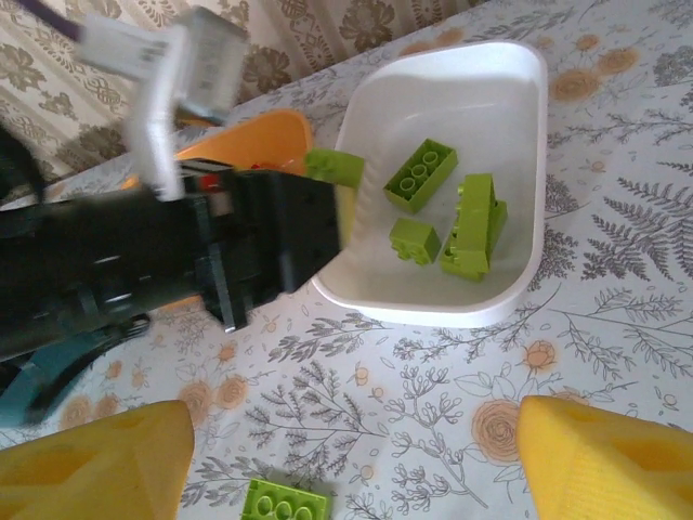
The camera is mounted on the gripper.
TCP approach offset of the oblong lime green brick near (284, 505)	125 millimetres.
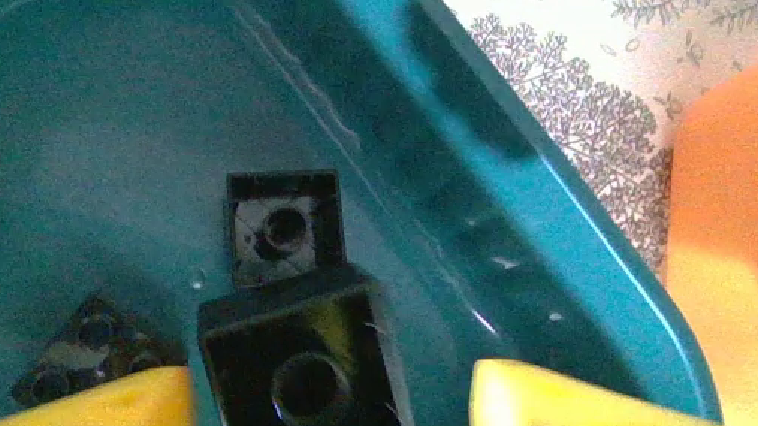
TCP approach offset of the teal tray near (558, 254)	57 millimetres.
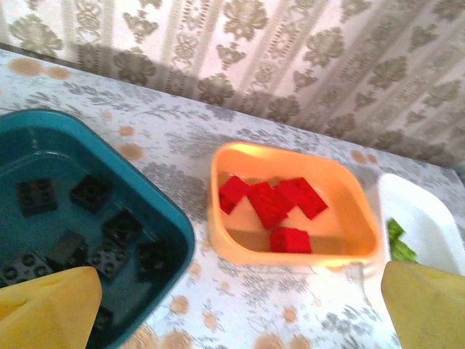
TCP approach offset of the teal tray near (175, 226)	185 millimetres.
